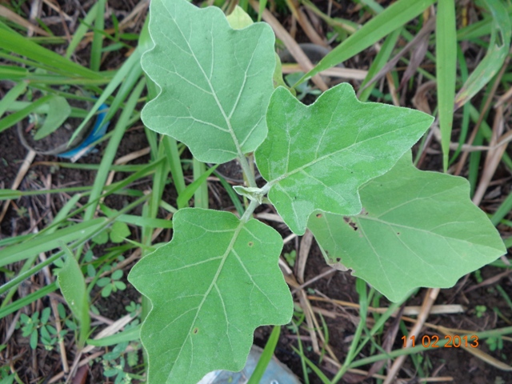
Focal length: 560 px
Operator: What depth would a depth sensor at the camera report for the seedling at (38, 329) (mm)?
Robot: 572 mm
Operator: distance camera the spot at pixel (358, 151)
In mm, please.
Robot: 332 mm
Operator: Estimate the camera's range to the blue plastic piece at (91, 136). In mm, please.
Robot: 557 mm
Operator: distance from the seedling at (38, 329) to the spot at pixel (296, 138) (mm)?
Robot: 375 mm
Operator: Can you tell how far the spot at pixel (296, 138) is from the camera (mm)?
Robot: 346 mm
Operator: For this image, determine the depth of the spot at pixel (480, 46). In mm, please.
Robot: 536 mm
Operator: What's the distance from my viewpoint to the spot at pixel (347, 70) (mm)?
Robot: 540 mm
